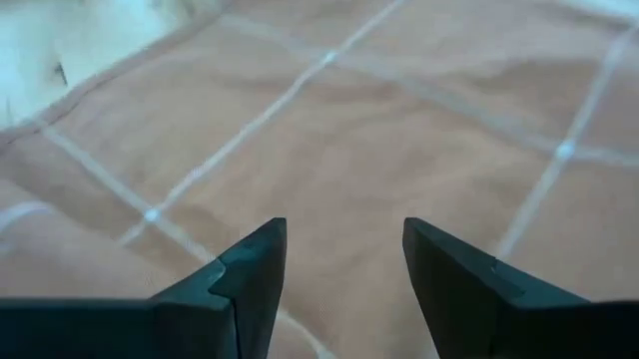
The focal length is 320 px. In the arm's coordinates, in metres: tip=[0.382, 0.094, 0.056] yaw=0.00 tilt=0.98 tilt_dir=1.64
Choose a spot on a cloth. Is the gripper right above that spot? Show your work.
Cloth: at (342, 115)
Spot straight below the gripper: (353, 290)
Error right in the picture ≈ -0.001 m
Error up in the picture ≈ 0.122 m
Picture right, in the arm's axes = (cos(yaw), sin(yaw)) = (cos(0.00), sin(0.00)) = (1.000, 0.000)
Picture up, in the arm's axes = (-sin(yaw), cos(yaw)) = (0.000, 1.000)
Move = error right × picture right + error up × picture up = -0.001 × (1.000, 0.000) + 0.122 × (0.000, 1.000) = (-0.001, 0.122) m
New position = tip + move = (0.382, 0.094) + (-0.001, 0.122) = (0.381, 0.216) m
Length of the move = √((-0.001)² + 0.122²) = 0.122 m
Lined up (within 0.02 m)? 0.122 ≥ 0.02, so no
